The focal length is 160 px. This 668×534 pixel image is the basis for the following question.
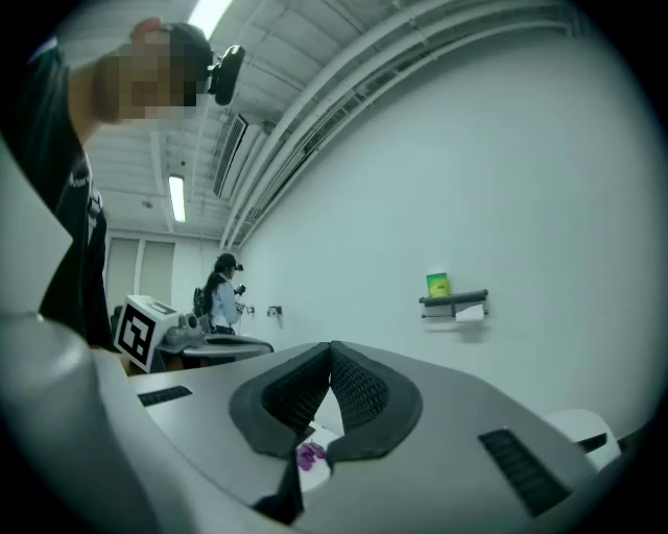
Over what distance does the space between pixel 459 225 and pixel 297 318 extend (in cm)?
157.5

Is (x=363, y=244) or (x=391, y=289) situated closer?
(x=391, y=289)

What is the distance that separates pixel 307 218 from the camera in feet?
5.215

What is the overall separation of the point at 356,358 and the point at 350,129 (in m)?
1.741

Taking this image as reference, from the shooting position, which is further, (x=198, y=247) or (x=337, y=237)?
(x=198, y=247)

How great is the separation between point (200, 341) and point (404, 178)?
1120mm

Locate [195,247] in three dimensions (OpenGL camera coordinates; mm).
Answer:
(-3404, 402, -3227)

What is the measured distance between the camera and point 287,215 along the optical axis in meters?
1.929

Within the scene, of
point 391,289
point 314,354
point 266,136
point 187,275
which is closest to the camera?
point 314,354

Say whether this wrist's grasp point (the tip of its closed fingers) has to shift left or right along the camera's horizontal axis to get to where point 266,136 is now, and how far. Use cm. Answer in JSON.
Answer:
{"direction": "left", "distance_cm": 63.3}

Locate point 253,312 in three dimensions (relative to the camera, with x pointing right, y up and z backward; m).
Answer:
(-1.495, -0.929, -2.756)

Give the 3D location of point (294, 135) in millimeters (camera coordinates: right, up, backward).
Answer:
(-341, 1197, -1206)

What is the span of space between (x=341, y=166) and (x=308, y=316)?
4.661 ft

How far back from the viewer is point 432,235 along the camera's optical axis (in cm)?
72.8

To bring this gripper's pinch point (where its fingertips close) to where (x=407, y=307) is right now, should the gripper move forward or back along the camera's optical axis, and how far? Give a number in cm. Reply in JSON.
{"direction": "forward", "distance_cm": 69.6}

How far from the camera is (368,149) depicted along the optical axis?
105.5cm

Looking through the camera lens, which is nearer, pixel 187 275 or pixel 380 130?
pixel 380 130

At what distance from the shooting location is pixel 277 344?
1.960 m

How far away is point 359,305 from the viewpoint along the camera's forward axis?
1.047 metres

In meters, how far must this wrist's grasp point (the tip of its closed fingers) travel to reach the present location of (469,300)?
0.788

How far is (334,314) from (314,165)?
155.2 cm

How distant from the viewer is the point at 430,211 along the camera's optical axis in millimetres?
738

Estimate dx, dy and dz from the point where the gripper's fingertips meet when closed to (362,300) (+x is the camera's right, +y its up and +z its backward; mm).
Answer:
(215, -197, -924)

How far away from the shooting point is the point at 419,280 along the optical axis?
0.769m

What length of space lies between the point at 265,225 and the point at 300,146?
146.0 cm

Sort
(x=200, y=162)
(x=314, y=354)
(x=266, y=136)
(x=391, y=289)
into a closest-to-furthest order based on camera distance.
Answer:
(x=314, y=354), (x=391, y=289), (x=266, y=136), (x=200, y=162)

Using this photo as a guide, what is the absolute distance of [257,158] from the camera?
4.676 ft
